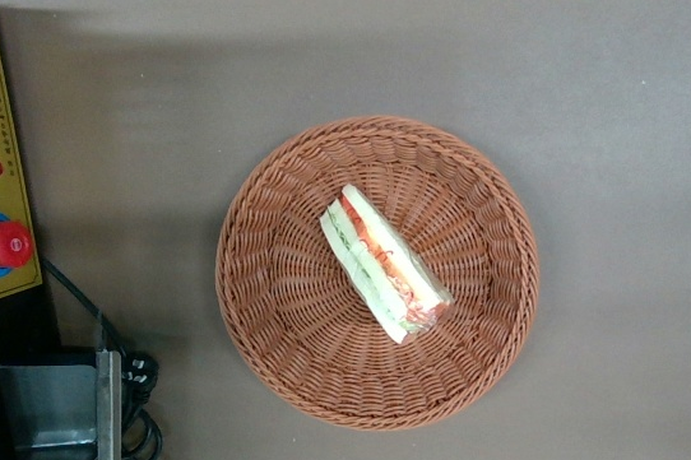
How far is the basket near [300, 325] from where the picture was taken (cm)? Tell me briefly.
About 49.4 cm from the camera.

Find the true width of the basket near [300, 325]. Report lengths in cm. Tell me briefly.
Something like 28.7 cm.

